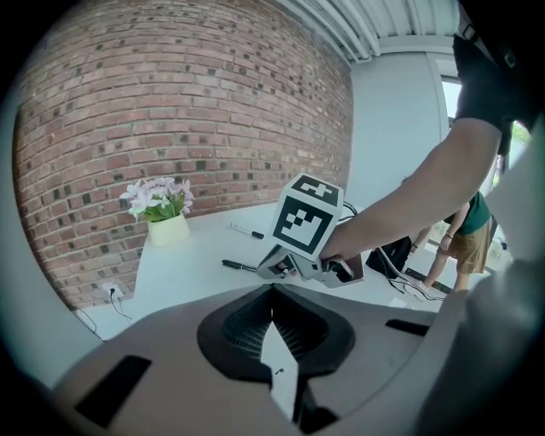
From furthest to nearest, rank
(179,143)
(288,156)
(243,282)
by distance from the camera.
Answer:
(288,156)
(179,143)
(243,282)

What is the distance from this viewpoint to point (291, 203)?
0.437ft

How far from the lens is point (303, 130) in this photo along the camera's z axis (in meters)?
0.84

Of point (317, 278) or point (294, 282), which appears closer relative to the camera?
point (317, 278)

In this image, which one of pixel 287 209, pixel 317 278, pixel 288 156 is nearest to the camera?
pixel 287 209

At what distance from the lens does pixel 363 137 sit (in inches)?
49.95

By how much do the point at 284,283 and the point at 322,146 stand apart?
1.19 meters

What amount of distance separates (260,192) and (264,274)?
618 mm

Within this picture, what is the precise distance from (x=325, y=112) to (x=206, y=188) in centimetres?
120.6

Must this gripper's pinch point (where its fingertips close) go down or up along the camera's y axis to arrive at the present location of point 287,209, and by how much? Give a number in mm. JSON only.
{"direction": "up", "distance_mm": 64}

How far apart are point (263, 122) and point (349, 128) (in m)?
1.31

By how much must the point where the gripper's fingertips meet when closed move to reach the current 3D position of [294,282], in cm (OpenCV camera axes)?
(3.8, 7.6, 13.8)

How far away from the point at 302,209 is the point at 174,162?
606 millimetres

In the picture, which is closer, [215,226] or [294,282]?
[294,282]

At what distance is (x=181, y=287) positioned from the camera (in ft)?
0.68

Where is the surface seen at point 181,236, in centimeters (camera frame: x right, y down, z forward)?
(-28.5, 5.3, 35.9)

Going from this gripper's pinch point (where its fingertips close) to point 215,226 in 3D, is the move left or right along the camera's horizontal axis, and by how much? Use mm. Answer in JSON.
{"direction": "left", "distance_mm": 229}

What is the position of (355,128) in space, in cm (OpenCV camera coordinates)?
(108.5, -119.2, 129.4)

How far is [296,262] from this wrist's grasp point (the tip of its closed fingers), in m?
0.06

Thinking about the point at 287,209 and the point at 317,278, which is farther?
the point at 317,278

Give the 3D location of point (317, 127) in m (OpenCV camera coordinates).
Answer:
(0.380, -0.778, 0.916)

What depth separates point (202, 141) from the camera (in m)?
0.50

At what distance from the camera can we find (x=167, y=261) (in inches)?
10.40

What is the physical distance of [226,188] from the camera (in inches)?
25.56

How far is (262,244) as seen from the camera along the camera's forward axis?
37.4 centimetres

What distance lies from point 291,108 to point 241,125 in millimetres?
421

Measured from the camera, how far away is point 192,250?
32.0 cm
